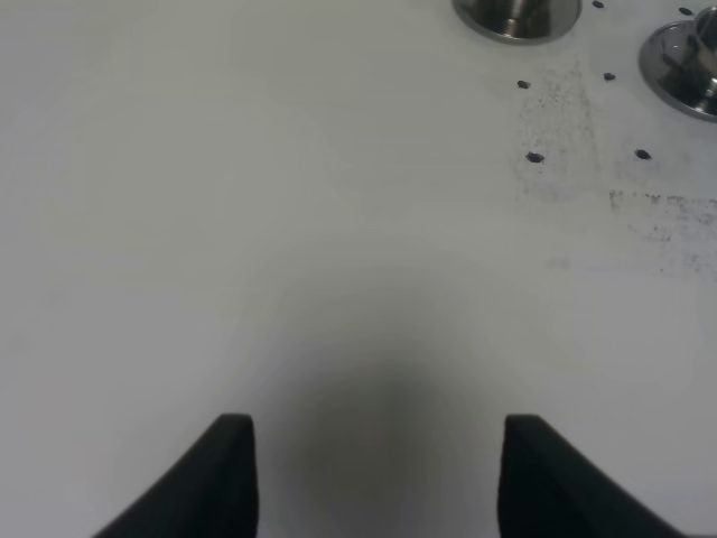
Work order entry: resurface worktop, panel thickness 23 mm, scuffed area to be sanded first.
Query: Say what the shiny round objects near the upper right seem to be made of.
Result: They seem to be made of polished metal, possibly stainless steel.
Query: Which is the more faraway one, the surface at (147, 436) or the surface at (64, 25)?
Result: the surface at (64, 25)
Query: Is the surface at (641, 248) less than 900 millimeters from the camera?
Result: yes
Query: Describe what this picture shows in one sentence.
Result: A mostly bare, pale surface with dark spots and scuffs at the upper right, two shiny metal objects cut off by the frame there, and two dark gripper fingers at the bottom edge.
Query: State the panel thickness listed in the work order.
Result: The listed panel thickness is 23 mm.
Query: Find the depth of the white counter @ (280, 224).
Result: 376 millimeters
